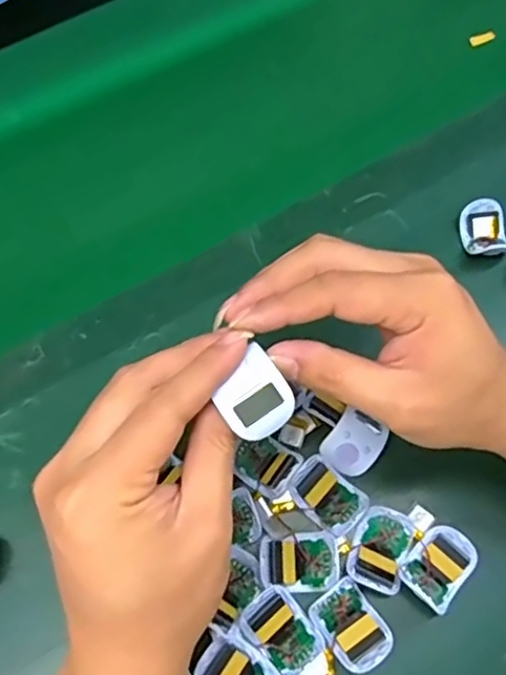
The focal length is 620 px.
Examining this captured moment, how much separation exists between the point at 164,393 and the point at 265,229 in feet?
0.710

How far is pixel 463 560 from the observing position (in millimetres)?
344

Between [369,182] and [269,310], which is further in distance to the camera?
[369,182]

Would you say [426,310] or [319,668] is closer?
[426,310]

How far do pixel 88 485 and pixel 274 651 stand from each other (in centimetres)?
16.1

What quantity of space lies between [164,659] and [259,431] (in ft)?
0.312

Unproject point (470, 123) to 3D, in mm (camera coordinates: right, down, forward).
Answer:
(167, -164, 465)

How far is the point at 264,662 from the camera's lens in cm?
32.4

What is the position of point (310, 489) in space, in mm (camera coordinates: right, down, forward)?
(33, 87, 360)

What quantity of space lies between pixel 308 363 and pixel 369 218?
7.90 inches

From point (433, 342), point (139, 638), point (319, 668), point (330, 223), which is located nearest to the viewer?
point (139, 638)

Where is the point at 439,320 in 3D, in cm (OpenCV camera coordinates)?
(8.0, -0.7, 26.4)

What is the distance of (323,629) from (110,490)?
0.537ft

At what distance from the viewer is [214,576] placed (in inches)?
9.97

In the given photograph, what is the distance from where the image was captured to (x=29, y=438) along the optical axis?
383 mm

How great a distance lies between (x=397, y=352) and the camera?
10.88 inches

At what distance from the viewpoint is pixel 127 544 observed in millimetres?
232

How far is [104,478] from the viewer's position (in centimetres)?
23.5

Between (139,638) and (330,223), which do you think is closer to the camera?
(139,638)

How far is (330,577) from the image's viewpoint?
0.335 metres

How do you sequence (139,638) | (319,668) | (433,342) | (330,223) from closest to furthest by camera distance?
1. (139,638)
2. (433,342)
3. (319,668)
4. (330,223)

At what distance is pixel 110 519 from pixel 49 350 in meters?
0.197

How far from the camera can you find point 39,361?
0.401 m
